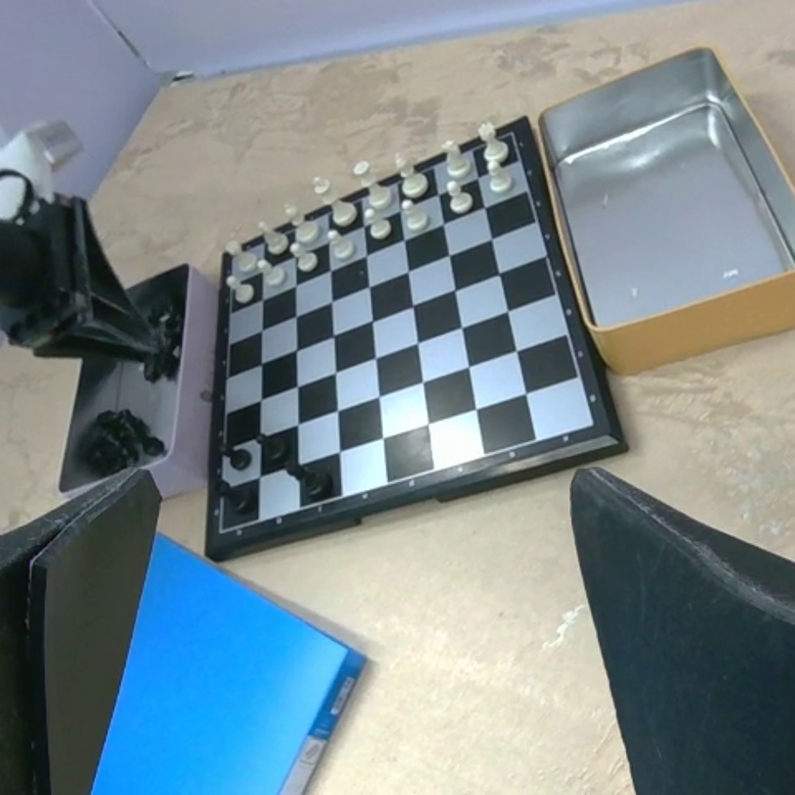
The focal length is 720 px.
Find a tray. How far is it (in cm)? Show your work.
Pixel: (679, 211)
Opposite edges: (564, 239), (786, 176)
Apparent size = √((786 - 564)² + (239 - 176)²) = 231 px
True size ≈ 13.1 cm
Depth = focal length · true size / apparent size = 720 · 13.1 / 231 = 40.8 cm
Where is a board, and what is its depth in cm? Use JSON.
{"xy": [411, 365], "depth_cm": 47.6}
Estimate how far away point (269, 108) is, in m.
0.741
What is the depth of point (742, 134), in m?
0.436
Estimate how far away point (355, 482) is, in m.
0.454
